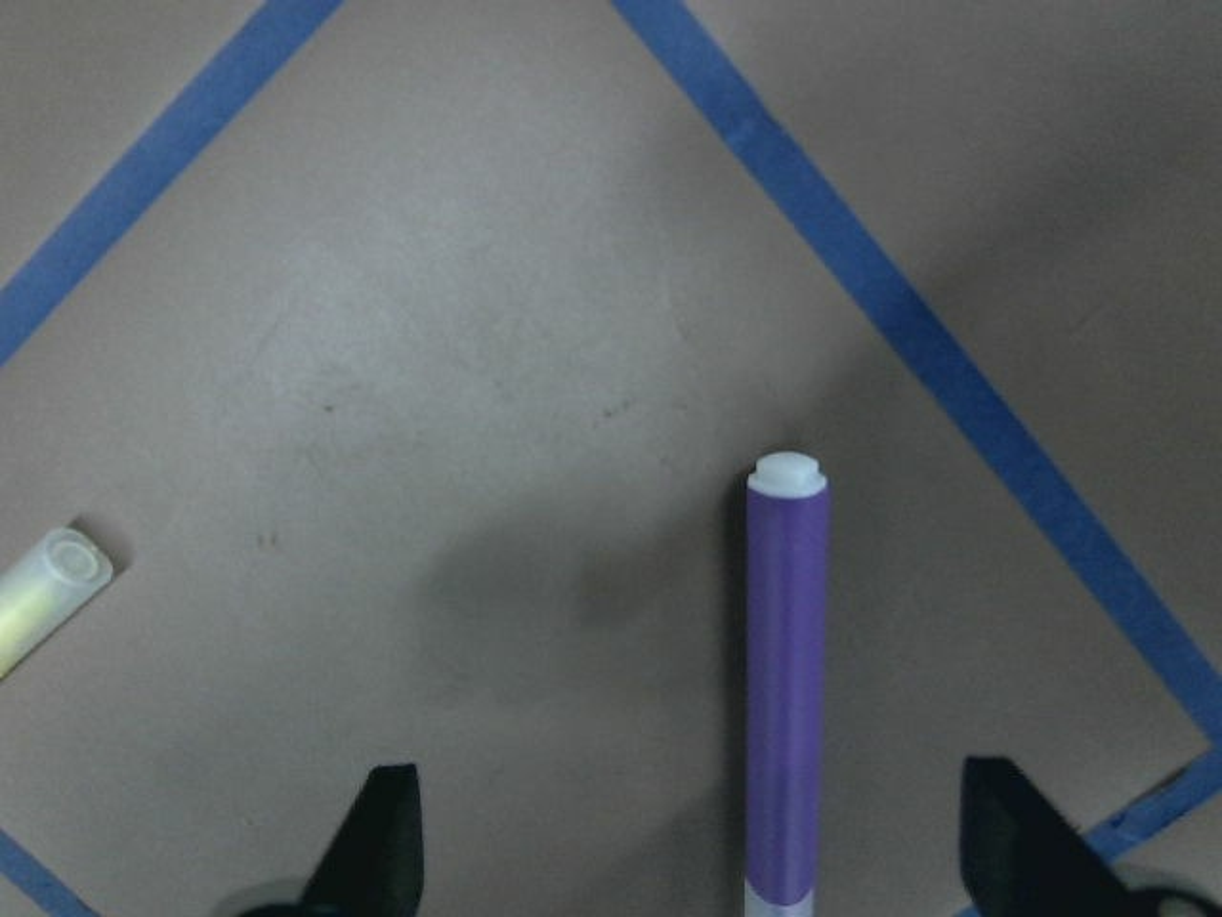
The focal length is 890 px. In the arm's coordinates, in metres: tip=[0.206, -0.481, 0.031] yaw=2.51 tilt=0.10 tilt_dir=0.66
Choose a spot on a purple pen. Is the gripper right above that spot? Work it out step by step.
Purple pen: pixel (787, 488)
Spot straight below the gripper: (677, 685)
Gap right in the picture ≈ 0.021 m
Gap up in the picture ≈ 0.048 m
Picture right, in the arm's axes = (cos(yaw), sin(yaw)) = (cos(2.51), sin(2.51)) = (-0.807, 0.590)
Picture up, in the arm's axes = (-sin(yaw), cos(yaw)) = (-0.590, -0.807)
Move = gap right · picture right + gap up · picture up = 0.021 · (-0.807, 0.590) + 0.048 · (-0.590, -0.807) = (-0.045, -0.026) m
Goal = tip + move = (0.206, -0.481) + (-0.045, -0.026) = (0.161, -0.507) m
Distance to move = √((-0.045)² + (-0.026)²) = 0.052 m
Lined up (within 0.02 m)? 0.052 ≥ 0.02, so no
